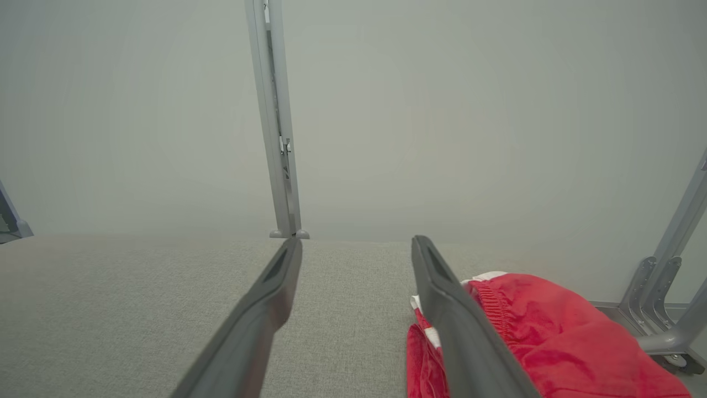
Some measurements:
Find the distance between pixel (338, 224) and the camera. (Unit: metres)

That's 0.804 m.

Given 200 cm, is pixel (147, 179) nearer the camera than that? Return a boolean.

true

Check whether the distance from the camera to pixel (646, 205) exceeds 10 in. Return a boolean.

true

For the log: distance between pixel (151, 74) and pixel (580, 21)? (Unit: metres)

Close to 1.055 m.

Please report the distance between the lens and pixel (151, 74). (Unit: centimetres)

Somewhere near 71.0 cm.

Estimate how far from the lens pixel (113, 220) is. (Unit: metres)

Somewhere near 0.863 m.

